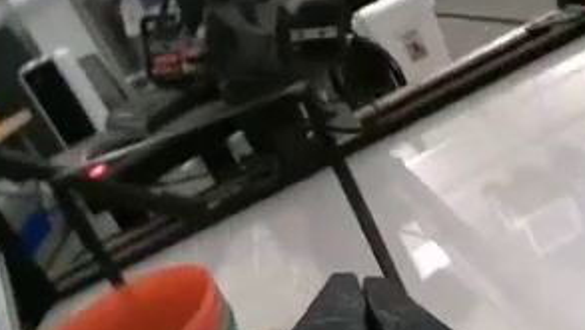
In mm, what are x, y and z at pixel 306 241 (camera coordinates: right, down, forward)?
(14, 74, 628)

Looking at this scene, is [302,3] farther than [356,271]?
Yes

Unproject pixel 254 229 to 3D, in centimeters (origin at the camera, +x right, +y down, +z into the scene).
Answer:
(-4.2, 7.2, 72.7)

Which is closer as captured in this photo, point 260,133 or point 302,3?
point 302,3

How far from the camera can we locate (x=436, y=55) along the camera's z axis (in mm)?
4196

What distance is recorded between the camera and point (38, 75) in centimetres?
196.2

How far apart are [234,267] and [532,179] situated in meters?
0.302

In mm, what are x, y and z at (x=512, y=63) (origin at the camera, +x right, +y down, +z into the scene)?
(269, -124, 794)

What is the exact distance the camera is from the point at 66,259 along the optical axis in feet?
2.919

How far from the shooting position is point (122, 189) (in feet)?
2.597

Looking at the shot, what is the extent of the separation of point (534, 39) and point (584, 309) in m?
0.547

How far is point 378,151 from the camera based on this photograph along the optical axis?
0.753 metres

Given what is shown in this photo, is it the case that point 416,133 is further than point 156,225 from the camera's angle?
No

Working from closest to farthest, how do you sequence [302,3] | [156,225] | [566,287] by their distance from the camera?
1. [566,287]
2. [302,3]
3. [156,225]

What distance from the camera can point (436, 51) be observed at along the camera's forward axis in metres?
4.195

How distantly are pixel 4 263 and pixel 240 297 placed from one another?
371 mm

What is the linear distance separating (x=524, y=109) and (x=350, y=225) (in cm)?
21.6

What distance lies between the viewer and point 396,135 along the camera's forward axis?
2.547ft

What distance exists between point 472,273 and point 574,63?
376 millimetres

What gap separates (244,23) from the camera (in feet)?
1.819

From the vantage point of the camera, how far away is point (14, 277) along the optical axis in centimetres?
80.3

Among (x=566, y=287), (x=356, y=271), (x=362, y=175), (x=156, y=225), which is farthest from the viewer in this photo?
(x=156, y=225)

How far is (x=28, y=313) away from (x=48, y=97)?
129.6 centimetres
